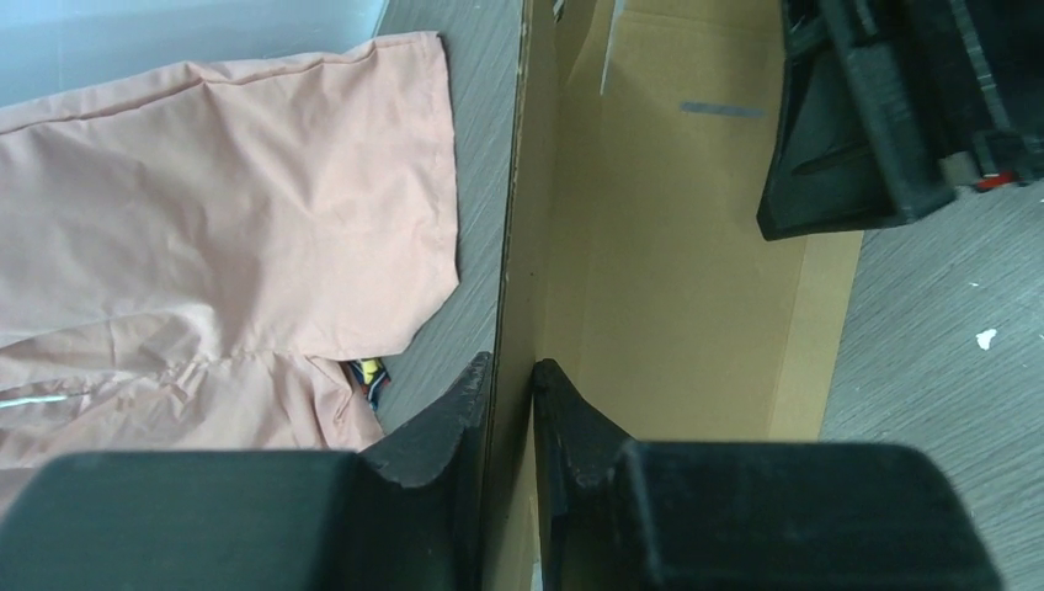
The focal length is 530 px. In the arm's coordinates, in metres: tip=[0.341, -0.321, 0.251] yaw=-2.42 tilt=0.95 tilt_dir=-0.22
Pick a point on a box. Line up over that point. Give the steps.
Box: at (683, 313)
Where the gripper would land: (724, 295)
Gap right in the image: about -0.016 m
Gap up in the image: about -0.010 m
Image right, in the arm's axes = (cos(yaw), sin(yaw)) = (cos(-2.42), sin(-2.42)) = (-0.751, -0.661)
Image up, in the arm's axes = (-sin(yaw), cos(yaw)) = (0.661, -0.751)
Move = gap right * image right + gap up * image up = -0.016 * (-0.751, -0.661) + (-0.010) * (0.661, -0.751) = (0.005, 0.018) m
Target = tip + move = (0.341, -0.321) + (0.005, 0.018) = (0.346, -0.303) m
Length of the move = sqrt(0.005^2 + 0.018^2) = 0.019 m
Lined up to begin with (within 0.02 m)? 0.019 < 0.02, so yes
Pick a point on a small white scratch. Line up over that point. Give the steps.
Small white scratch: at (984, 337)
Where the gripper would land: (724, 295)
Gap right in the image: about 0.110 m
Gap up in the image: about -0.018 m
Image right, in the arm's axes = (cos(yaw), sin(yaw)) = (cos(-2.42), sin(-2.42)) = (-0.751, -0.661)
Image up, in the arm's axes = (-sin(yaw), cos(yaw)) = (0.661, -0.751)
Move = gap right * image right + gap up * image up = 0.110 * (-0.751, -0.661) + (-0.018) * (0.661, -0.751) = (-0.095, -0.059) m
Target = tip + move = (0.341, -0.321) + (-0.095, -0.059) = (0.246, -0.380) m
Length of the move = sqrt((-0.095)^2 + (-0.059)^2) = 0.112 m
Lined up to begin with (within 0.02 m)? 0.112 >= 0.02, so no
